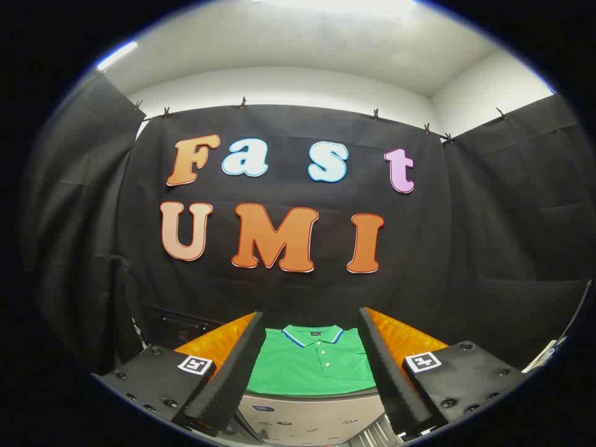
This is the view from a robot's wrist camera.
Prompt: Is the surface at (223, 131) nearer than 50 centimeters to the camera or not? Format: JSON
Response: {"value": false}

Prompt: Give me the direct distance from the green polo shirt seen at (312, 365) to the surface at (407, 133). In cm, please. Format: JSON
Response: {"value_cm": 160.5}

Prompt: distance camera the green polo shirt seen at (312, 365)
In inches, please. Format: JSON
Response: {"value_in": 17.9}

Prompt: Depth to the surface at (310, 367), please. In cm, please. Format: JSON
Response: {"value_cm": 44.4}

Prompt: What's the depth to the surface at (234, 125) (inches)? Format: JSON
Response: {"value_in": 41.5}

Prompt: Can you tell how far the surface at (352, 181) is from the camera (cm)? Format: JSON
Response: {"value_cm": 104.6}

